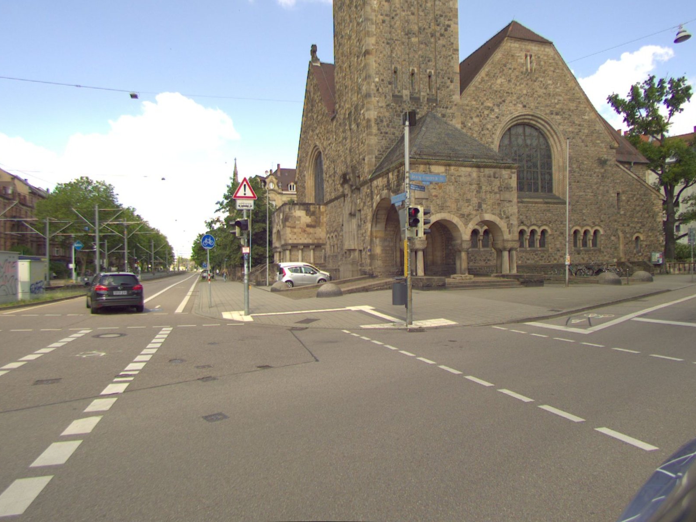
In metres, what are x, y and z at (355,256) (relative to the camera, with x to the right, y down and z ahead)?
(0.52, -0.32, 30.85)

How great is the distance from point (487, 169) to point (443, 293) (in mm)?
8943

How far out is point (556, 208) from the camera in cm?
3510

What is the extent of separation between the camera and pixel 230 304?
18.3 metres

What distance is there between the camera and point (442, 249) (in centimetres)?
2989

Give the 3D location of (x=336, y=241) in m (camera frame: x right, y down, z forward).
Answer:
(-1.01, -1.54, 35.64)

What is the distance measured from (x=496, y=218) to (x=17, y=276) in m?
23.7

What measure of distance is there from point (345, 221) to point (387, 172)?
6542mm

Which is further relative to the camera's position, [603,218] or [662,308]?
[603,218]

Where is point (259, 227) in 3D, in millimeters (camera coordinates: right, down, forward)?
(-10232, -3697, 49167)

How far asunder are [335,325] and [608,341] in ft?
21.1

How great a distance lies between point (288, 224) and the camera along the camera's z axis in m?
36.8

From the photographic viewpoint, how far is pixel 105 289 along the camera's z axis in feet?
47.6

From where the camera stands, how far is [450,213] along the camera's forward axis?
2385 cm

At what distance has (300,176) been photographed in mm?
46830

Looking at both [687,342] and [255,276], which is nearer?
[687,342]

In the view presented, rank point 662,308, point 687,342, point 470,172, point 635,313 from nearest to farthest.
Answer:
point 687,342
point 635,313
point 662,308
point 470,172

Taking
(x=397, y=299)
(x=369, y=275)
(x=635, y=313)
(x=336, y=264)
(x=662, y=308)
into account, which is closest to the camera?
(x=397, y=299)

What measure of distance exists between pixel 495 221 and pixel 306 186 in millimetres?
24093

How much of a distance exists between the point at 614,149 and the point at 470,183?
20.6m

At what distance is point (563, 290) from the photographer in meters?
20.5

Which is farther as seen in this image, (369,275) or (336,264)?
(336,264)

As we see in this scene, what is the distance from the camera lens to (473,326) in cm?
1158
